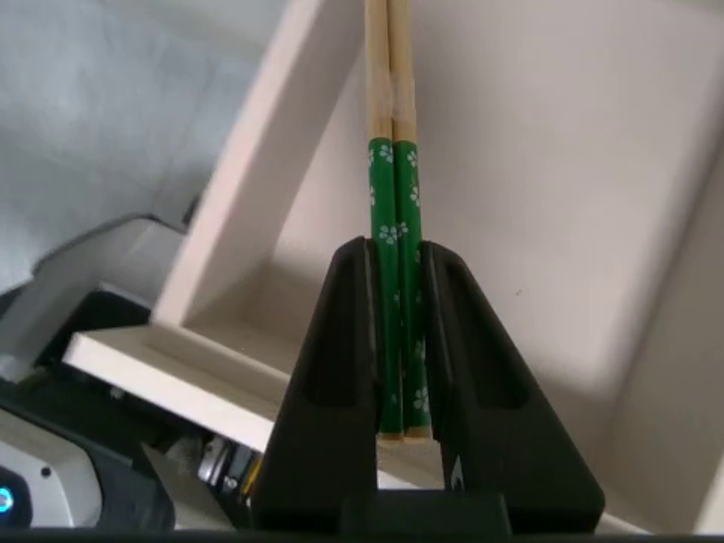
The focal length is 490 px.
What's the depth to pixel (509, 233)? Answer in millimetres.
441
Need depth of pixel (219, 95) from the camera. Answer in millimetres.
879
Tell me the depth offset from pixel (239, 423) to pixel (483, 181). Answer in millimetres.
173
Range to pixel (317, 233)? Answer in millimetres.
444
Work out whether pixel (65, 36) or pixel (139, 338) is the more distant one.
pixel (65, 36)
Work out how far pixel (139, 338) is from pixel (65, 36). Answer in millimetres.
863
